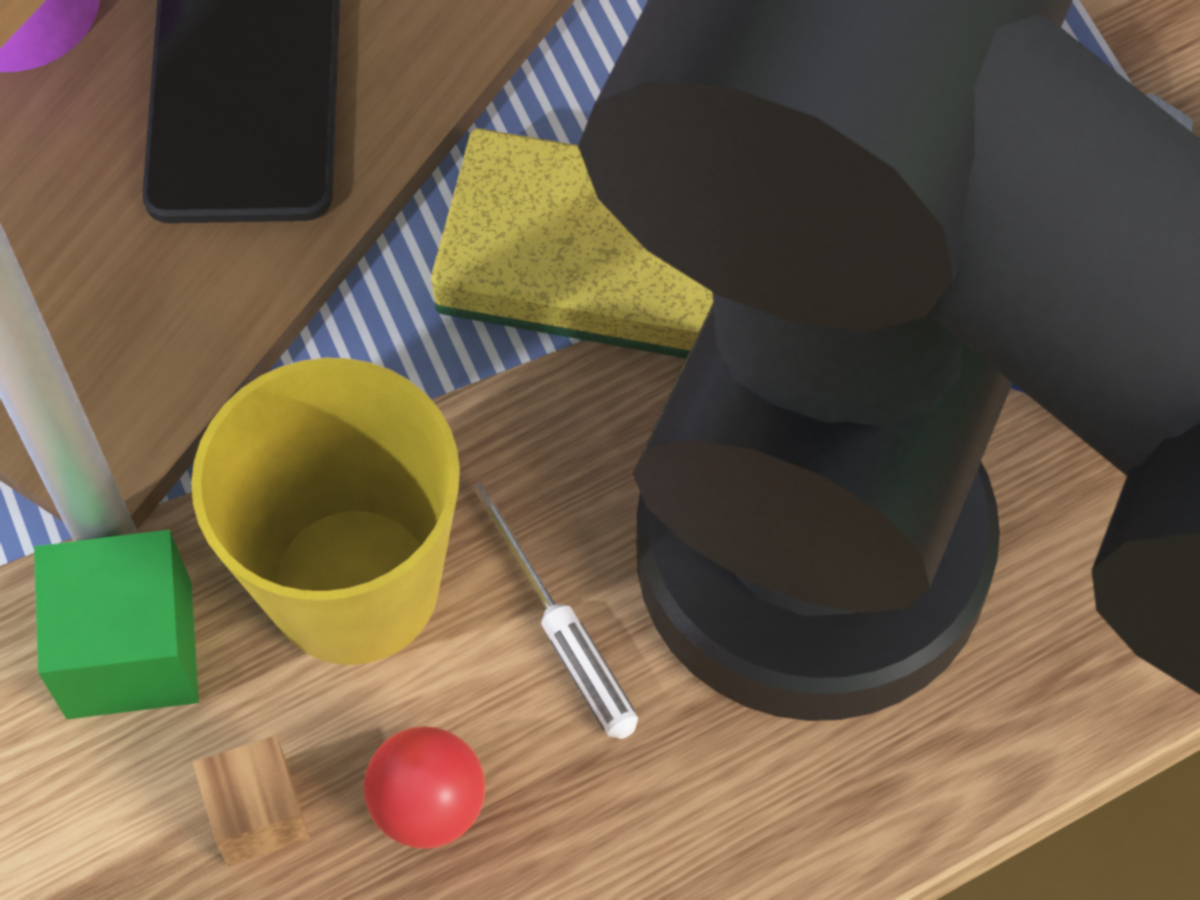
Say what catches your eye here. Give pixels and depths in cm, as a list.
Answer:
- cup (332, 503): 86.2 cm
- sponge (555, 254): 88.9 cm

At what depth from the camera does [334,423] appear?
82.3 cm

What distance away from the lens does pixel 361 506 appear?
866 mm

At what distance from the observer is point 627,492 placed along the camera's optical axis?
875 millimetres

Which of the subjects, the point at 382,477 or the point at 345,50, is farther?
the point at 345,50

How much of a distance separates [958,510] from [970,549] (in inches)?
4.14

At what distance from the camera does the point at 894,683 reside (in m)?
0.814

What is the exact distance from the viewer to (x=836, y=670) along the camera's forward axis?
0.808m

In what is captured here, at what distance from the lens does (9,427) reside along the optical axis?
87.4 centimetres

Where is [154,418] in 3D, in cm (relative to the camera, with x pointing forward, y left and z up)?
(87.5, 15.9, 1.1)

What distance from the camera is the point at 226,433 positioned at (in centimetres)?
79.3

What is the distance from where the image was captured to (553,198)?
89.9 centimetres

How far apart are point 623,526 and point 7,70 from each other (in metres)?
0.300

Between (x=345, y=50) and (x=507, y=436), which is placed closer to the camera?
(x=507, y=436)

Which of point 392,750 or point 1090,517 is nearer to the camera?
point 392,750

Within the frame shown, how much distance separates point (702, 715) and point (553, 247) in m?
0.180

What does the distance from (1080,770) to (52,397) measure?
361 mm

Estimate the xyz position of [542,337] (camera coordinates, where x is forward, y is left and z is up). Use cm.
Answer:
(90.2, 2.1, 4.1)
